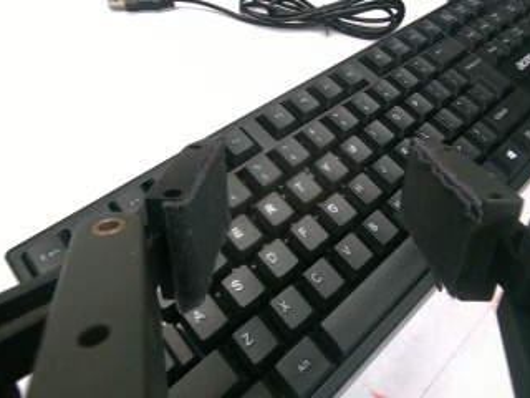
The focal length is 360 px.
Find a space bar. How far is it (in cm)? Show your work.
Pixel: (370, 302)
Opposite edges: (360, 286), (386, 311)
Apparent size = sqrt((386 - 360)^2 + (311 - 286)^2) = 36 px
True size: about 1.5 cm
Distance = focal length * true size / apparent size = 360 * 1.5 / 36 = 15.0 cm
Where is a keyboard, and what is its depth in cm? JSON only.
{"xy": [477, 80], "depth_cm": 23.5}
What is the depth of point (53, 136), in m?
0.195
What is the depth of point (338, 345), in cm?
14.2
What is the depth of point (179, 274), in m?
0.084
